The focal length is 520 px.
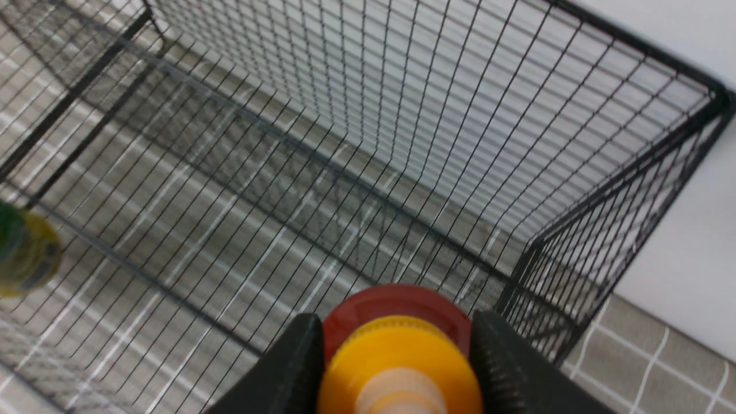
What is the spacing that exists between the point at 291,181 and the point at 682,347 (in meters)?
0.31

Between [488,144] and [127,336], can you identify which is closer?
[488,144]

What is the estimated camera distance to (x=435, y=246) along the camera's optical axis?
0.40m

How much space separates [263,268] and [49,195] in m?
0.18

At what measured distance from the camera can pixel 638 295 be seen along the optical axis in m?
0.36

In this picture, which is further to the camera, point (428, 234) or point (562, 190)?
point (428, 234)

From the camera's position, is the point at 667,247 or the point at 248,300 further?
the point at 248,300

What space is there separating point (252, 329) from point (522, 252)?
20.9 centimetres

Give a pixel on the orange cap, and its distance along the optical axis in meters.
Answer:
(399,367), 0.086 meters

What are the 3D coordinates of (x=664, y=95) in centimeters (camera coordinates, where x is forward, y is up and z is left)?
(20.2, 4.7, -11.0)

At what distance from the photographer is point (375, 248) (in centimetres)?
39.9

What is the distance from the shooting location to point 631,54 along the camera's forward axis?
197 millimetres

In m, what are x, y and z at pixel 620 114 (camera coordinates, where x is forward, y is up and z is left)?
(0.228, 0.045, -0.105)

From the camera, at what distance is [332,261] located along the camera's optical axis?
0.40 m

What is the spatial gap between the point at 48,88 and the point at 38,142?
52 millimetres

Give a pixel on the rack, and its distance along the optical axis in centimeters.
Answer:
[356, 143], 42.0 centimeters

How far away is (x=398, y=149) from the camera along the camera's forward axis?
15.23 inches

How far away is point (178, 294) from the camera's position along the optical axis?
0.39 metres

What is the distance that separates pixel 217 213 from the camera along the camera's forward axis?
1.342ft
